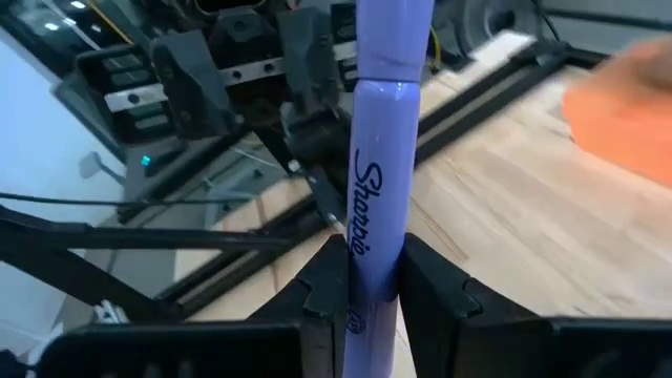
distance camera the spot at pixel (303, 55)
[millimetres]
Estimated at 199 mm.
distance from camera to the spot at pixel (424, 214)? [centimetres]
Around 45.0 cm.
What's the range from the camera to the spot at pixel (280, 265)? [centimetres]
51.1 cm or so.
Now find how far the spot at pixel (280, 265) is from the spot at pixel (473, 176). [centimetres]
Close to 30.2 cm.
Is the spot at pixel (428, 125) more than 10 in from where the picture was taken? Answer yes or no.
Yes.
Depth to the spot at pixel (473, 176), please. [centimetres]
The spot at pixel (473, 176) sits about 45.5 cm away.
